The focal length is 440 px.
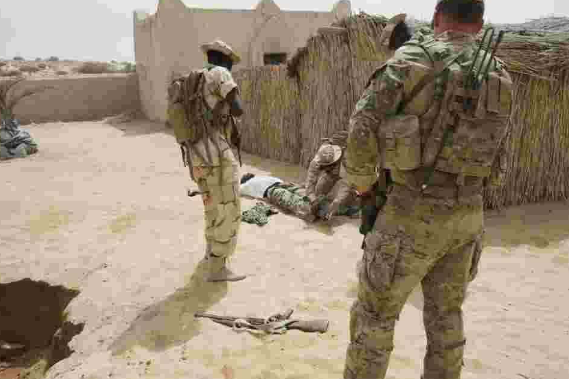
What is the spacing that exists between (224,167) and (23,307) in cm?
230

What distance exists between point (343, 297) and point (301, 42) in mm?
12845

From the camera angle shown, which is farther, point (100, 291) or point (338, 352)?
point (100, 291)

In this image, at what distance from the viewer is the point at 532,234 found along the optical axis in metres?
4.86

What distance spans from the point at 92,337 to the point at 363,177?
236 cm

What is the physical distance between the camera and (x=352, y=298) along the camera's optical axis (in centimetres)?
353

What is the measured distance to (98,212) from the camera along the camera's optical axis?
5748mm

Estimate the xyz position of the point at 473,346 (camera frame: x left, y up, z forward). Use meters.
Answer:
(-1.26, -1.04, 2.91)

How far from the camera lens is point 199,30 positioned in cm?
1290

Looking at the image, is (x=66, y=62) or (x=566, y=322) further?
(x=66, y=62)

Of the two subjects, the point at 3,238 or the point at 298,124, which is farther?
the point at 298,124

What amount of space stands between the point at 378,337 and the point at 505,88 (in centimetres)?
119

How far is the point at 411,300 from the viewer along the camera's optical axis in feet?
11.6

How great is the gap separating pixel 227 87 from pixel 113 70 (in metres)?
18.6

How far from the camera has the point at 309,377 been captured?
2.57m

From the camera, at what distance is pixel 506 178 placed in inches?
215

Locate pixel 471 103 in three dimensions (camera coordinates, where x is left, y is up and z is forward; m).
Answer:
(-0.74, 0.34, 1.74)

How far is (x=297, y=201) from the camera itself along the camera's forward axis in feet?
18.3

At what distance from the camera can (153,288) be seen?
373 cm

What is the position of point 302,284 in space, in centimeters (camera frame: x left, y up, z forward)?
(-16, -82, 377)

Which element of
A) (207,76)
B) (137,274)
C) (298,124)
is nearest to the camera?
(207,76)

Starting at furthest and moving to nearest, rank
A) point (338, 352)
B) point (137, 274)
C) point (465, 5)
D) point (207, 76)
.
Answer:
1. point (137, 274)
2. point (207, 76)
3. point (338, 352)
4. point (465, 5)

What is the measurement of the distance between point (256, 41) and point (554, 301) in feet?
40.3
